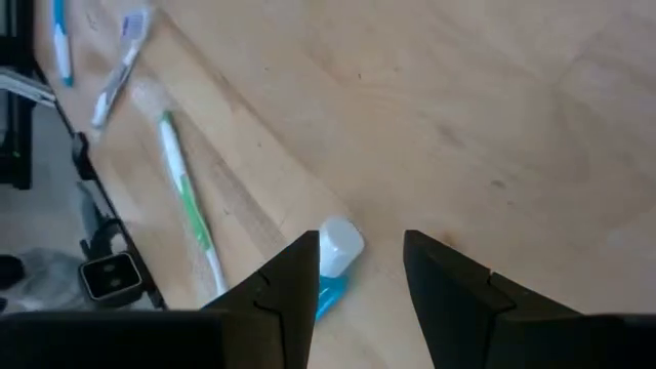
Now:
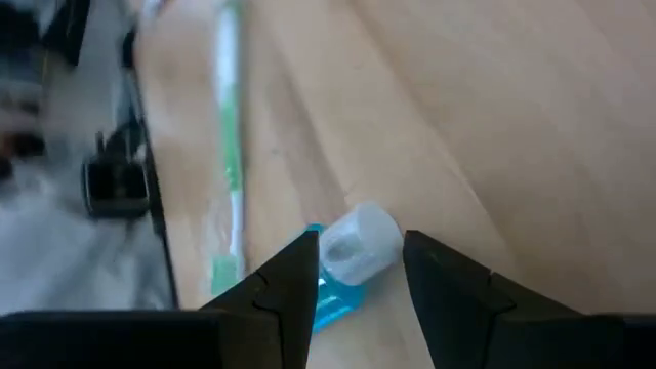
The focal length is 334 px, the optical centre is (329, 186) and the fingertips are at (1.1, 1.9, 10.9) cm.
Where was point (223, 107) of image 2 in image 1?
[183, 191]
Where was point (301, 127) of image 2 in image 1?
[240, 192]
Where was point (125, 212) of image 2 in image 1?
[124, 297]
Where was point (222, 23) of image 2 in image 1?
[163, 129]
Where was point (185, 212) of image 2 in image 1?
[174, 279]
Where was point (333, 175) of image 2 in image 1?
[269, 218]
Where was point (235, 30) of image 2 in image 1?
[173, 133]
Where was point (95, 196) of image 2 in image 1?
[96, 292]
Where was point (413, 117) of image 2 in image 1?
[301, 169]
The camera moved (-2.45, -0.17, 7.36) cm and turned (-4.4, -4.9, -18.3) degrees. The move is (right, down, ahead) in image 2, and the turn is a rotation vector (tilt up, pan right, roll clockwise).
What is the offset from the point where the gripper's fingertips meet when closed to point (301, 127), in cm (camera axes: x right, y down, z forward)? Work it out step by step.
Same point in image 1: (240, 192)
Lens distortion: small
Corrected for the turn = (240, 192) rotated by (4.4, 4.9, 18.3) degrees = (276, 143)
Shift in x = 276 - 301 = -25 px
Pixels from centre = 276 - 329 = -53 px
Depth = (focal length × move right - pixels from centre × move ahead) / shift = (334 × (-2.45) - (-53) × 7.36) / (-25) = (-818.3 - (-390.08)) / (-25) = -428.22 / (-25) = 17.1 cm
Right of the camera = (x - centre x) × depth / focal length = (301 - 329) × 17.1 / 334 = -1.4 cm
Down from the camera = (y - centre y) × depth / focal length = (127 - 186) × 17.1 / 334 = -3.0 cm
From the fingertips = (right, down, depth) - fingertips = (-1.4, -3.0, 17.1) - (1.1, 1.9, 10.9) = (-2.5, -4.9, 6.2) cm
Between the fingers? no
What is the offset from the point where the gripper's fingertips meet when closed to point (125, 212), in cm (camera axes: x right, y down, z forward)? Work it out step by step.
Same point in image 1: (124, 297)
Lens distortion: small
Corrected for the turn = (124, 297) rotated by (4.4, 4.9, 18.3) degrees = (145, 204)
Shift in x = 145 - 125 = 20 px
Pixels from centre = 145 - 329 = -184 px
Depth = (focal length × move right - pixels from centre × move ahead) / shift = (334 × (-2.45) - (-184) × 7.36) / 20 = (-818.3 - (-1354.24)) / 20 = 535.94 / 20 = 26.8 cm
Right of the camera ≈ -16.5 cm
Down from the camera ≈ 2.1 cm
From the fingertips = (right, down, depth) - fingertips = (-16.5, 2.1, 26.8) - (1.1, 1.9, 10.9) = (-17.6, 0.2, 15.9) cm
Between the fingers? no
